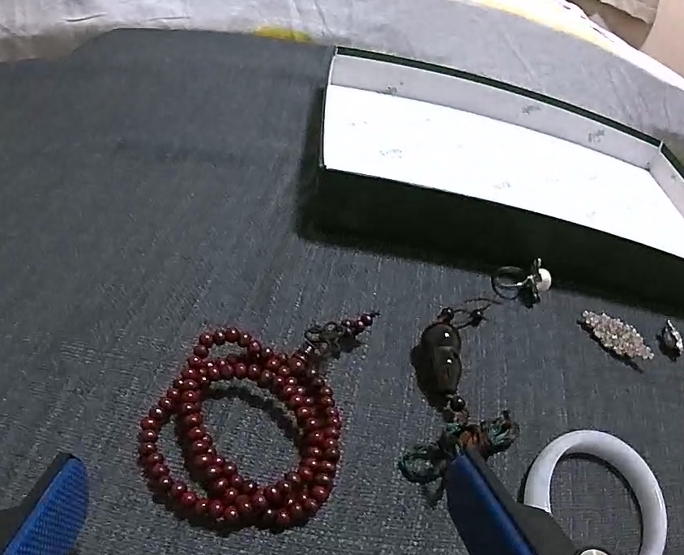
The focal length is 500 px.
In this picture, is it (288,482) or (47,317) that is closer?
(288,482)

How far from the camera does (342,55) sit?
382 mm

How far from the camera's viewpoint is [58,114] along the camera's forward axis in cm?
30.2

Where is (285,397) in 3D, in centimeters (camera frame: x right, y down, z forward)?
(-1.9, 4.0, 16.4)

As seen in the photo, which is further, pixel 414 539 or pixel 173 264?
pixel 173 264

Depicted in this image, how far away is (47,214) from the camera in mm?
223

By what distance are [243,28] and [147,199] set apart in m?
0.431

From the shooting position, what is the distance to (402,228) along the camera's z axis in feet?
0.796

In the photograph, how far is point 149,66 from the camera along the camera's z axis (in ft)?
1.266

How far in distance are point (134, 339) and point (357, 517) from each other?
4.16 inches

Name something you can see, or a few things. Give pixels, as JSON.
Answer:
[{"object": "red bead strand", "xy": [245, 429]}]

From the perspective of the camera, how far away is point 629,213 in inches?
13.54

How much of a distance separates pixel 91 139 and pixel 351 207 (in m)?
0.176

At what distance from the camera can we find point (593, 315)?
23.4cm

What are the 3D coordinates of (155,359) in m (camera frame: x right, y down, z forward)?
(-0.069, 0.030, 0.174)

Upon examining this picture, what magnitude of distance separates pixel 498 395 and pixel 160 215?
178 millimetres

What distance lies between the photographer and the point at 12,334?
6.59 inches

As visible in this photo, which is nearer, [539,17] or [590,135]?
[590,135]
